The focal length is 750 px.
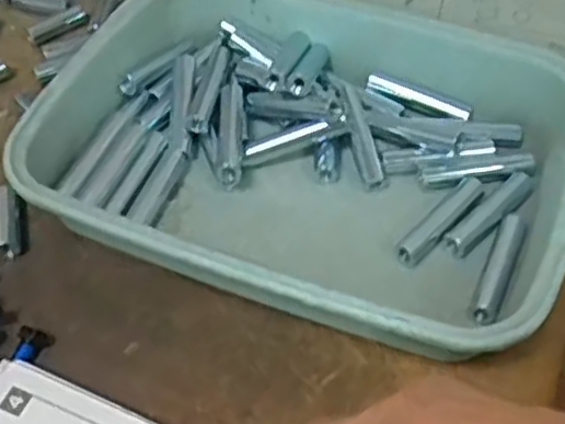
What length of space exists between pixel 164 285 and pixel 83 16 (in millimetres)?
271

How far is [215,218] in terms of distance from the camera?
1.546 feet

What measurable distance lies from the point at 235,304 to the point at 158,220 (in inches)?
2.93

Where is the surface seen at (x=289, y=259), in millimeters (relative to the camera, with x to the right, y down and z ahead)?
(4, 28, 455)

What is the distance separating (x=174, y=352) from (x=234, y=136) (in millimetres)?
149

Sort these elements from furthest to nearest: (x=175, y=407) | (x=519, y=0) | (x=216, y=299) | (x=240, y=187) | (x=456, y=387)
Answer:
(x=519, y=0), (x=240, y=187), (x=216, y=299), (x=175, y=407), (x=456, y=387)

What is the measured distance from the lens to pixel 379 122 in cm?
51.0

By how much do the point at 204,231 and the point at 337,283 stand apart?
0.088m

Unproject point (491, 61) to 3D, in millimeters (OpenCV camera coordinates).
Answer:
(138, -99, 496)

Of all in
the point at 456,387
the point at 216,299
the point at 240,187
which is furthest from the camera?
the point at 240,187

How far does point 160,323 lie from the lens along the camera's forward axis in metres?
0.433

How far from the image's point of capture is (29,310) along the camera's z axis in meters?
0.435

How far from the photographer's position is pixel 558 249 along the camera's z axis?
1.274 feet

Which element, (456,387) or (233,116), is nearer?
(456,387)

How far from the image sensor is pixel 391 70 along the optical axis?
53.3cm

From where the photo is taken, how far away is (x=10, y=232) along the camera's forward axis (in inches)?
17.80

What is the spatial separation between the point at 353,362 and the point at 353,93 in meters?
0.191

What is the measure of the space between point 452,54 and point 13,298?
1.057ft

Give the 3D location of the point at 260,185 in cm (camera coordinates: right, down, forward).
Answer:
(-1.5, -1.7, 49.2)

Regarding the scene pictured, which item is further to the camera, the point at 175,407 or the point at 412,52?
the point at 412,52

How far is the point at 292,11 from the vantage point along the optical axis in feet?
1.759

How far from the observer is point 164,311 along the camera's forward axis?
438 mm

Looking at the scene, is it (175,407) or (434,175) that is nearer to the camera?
(175,407)
